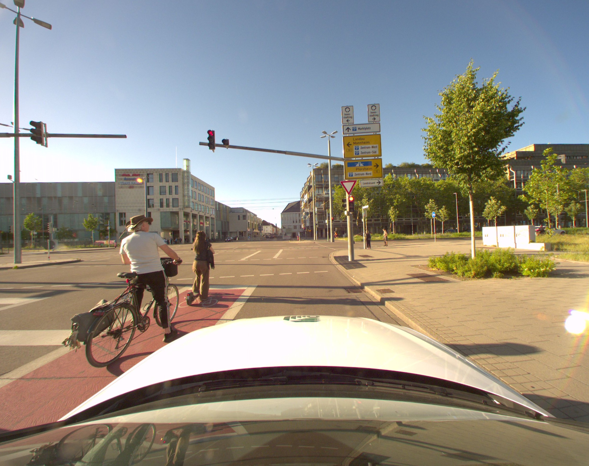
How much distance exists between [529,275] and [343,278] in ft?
16.0

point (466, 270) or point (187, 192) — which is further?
point (187, 192)

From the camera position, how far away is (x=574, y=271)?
19.9ft

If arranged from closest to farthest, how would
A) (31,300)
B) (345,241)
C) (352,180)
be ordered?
(31,300) < (352,180) < (345,241)

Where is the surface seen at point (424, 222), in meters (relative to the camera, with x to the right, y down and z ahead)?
(39.08, -2.78, 68.57)

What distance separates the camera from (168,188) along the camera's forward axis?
6148 cm

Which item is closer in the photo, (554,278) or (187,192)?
(554,278)

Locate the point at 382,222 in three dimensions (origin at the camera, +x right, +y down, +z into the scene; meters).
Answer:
(25.63, -2.77, 67.37)

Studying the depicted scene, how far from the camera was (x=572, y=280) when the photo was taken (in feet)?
17.1

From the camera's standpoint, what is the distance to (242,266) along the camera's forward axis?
33.3 ft

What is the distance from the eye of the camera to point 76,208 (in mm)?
59658

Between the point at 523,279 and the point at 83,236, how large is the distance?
8355cm

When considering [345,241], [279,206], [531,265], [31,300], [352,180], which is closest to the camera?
[31,300]

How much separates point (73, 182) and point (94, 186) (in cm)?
533

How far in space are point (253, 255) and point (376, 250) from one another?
9040 millimetres

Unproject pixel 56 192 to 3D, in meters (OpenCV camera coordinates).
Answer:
(-65.08, -10.36, 59.25)

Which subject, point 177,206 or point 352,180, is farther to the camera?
point 177,206

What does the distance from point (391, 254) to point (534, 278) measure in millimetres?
7375

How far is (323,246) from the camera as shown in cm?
2318

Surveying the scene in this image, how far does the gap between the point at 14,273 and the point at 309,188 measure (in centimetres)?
6674

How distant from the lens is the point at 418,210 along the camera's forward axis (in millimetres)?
69254

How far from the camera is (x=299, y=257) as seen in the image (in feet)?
43.9

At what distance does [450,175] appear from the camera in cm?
759
